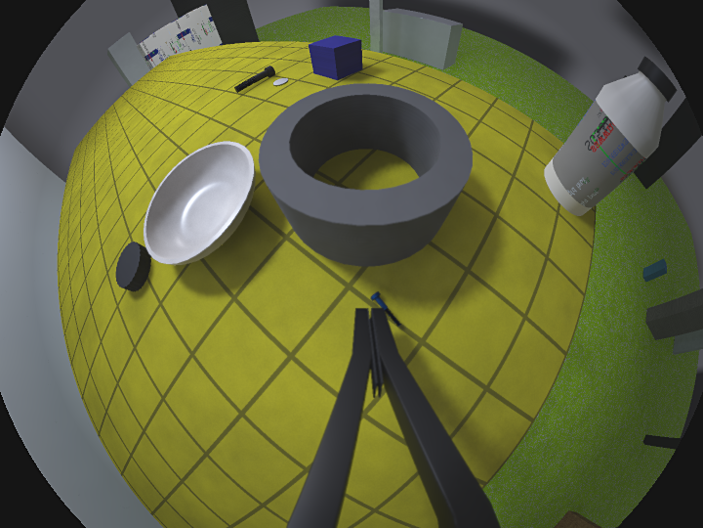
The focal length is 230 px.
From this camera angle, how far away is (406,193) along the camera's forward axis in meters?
0.088

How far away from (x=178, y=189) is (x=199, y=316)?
0.345 feet

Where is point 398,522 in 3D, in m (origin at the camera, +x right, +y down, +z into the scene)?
(0.029, 0.156, 0.075)

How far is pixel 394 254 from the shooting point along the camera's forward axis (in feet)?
0.381

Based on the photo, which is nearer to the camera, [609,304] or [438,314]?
[438,314]

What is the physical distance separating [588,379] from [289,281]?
1.399 m

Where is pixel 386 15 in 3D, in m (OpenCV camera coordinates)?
(0.293, -2.103, 1.139)

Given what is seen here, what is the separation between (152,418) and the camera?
3.94 inches

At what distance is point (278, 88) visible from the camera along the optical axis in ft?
0.668

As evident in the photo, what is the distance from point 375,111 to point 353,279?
0.105m

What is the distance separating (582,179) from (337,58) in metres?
0.249

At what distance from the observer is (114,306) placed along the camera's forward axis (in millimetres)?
131

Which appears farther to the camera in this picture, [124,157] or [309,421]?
[124,157]

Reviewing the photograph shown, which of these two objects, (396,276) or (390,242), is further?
(396,276)

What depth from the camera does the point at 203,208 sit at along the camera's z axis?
5.79 inches

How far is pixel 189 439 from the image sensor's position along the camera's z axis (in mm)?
97

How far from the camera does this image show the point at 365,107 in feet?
0.402

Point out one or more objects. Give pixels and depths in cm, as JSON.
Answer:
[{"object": "bolt", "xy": [383, 304], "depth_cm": 11.7}, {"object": "coin", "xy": [280, 82], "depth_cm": 20.6}, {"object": "cap", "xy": [133, 267], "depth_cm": 12.6}, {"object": "bowl", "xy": [199, 203], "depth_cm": 14.9}, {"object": "cube", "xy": [336, 57], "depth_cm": 17.2}]
